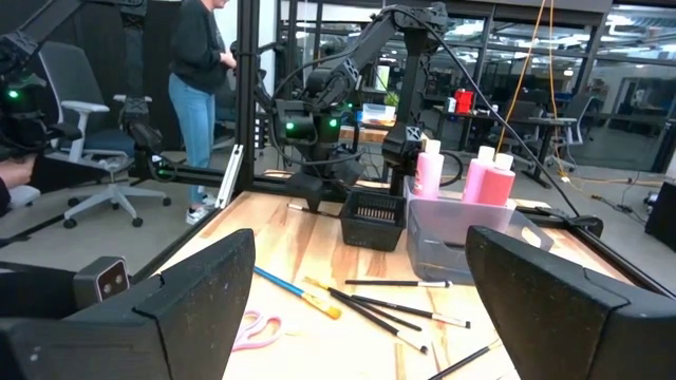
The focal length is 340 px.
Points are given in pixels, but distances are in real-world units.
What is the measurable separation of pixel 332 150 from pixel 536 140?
4.44 metres

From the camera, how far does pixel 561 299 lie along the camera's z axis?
0.242 ft

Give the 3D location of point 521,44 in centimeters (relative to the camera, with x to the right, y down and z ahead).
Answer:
(222.6, -176.7, 415.5)

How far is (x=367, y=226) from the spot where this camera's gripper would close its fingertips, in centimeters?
47.8

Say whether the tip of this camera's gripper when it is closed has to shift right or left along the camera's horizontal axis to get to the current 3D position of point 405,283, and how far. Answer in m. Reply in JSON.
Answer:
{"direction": "right", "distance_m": 0.086}

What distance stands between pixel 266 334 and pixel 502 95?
15.714ft

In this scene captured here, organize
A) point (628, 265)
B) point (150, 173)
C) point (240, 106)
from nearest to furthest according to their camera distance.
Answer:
1. point (628, 265)
2. point (240, 106)
3. point (150, 173)

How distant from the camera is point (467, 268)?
0.50 metres

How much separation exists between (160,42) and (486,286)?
399.2 centimetres

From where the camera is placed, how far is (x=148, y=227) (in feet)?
7.66

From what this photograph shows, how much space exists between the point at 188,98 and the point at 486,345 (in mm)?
2053

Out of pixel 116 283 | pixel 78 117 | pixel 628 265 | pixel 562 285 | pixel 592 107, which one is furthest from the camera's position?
pixel 592 107

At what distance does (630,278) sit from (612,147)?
5.02 metres

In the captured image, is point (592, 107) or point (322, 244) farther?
point (592, 107)

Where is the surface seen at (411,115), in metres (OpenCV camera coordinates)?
(0.152, -0.155, 0.714)

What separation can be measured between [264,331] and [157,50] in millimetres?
3770

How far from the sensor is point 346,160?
2.133ft

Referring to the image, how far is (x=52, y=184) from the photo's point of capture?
2.66m

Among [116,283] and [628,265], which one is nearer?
[116,283]

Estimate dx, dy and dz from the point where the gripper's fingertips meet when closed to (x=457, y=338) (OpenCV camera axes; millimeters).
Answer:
(130, 154, 292)

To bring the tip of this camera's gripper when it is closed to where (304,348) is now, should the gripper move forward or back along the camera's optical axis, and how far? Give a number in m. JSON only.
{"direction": "forward", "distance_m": 0.256}

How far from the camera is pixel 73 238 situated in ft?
6.93

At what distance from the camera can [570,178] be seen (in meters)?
3.99

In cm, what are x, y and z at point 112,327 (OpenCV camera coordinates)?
(-3.3, 2.0, 5.0)

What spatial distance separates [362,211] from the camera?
722 millimetres

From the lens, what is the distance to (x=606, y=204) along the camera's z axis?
3.57 m

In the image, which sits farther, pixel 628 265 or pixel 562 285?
pixel 628 265
